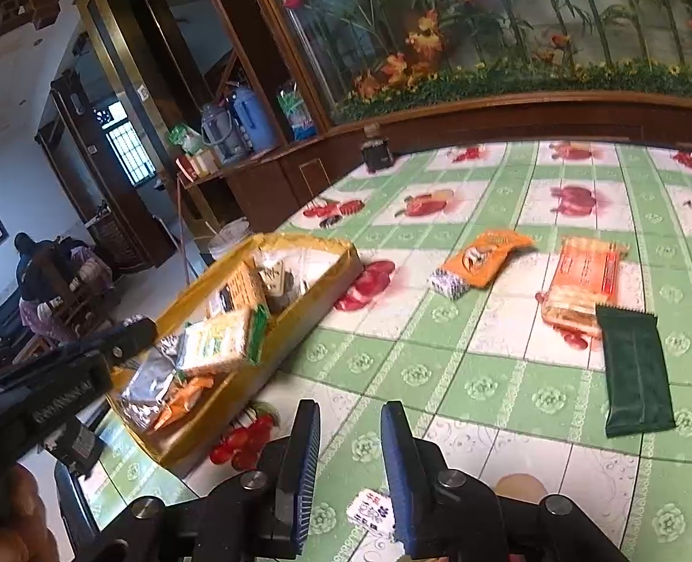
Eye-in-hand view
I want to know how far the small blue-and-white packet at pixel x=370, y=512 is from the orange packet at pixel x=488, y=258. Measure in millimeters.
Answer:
243 millimeters
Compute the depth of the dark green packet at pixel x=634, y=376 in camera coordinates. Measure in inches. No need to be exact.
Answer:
7 inches
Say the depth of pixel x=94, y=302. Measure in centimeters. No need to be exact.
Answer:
283 centimeters
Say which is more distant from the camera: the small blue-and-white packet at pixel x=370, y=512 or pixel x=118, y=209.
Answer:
pixel x=118, y=209
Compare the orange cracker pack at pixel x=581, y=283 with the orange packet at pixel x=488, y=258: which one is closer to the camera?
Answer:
the orange cracker pack
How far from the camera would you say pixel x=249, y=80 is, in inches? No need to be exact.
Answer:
60 inches
